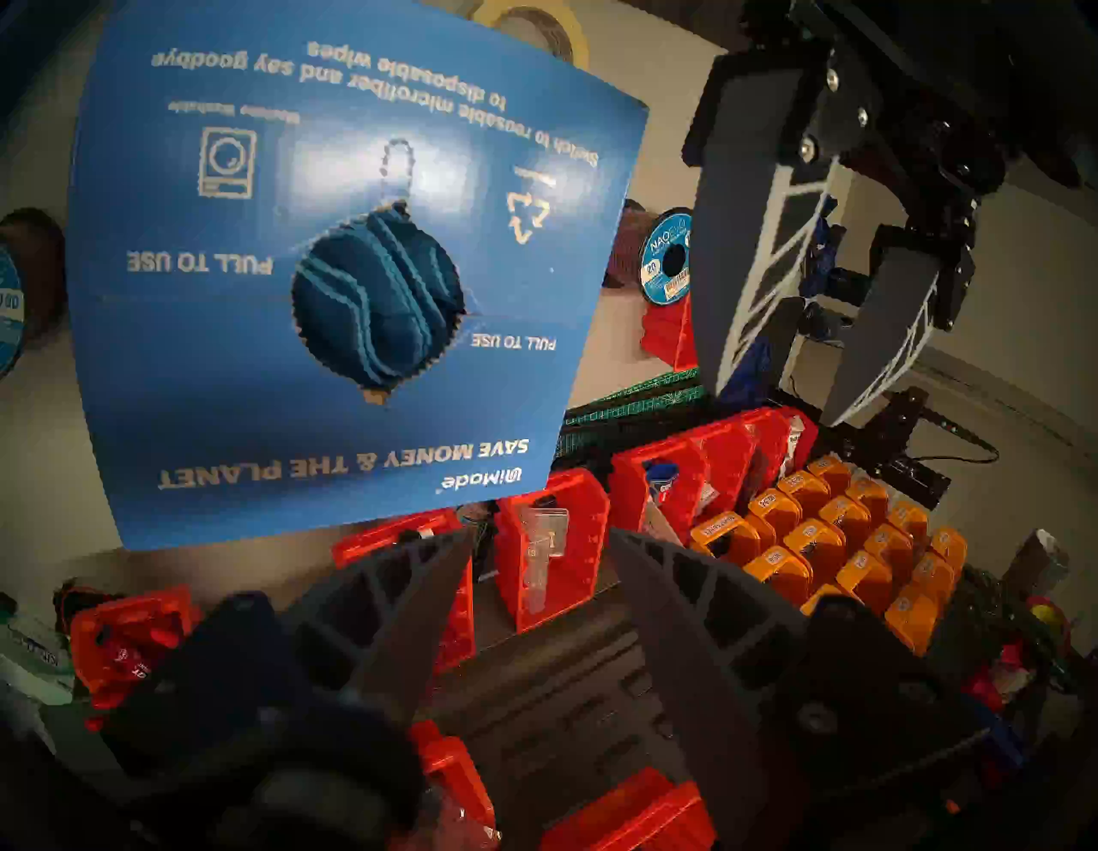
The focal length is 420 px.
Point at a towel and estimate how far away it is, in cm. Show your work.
Location: (376, 300)
Endpoints: (306, 346), (448, 256)
Size in the image = √((448 - 306)² + (346 - 256)²) = 168 px
Actual size ≈ 5.5 cm
Distance from the camera = focal length · actual size / size in the image = 420 · 5.5 / 168 = 13.8 cm
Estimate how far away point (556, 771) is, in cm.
34.0
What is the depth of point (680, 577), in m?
0.093
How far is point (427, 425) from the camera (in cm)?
16.3
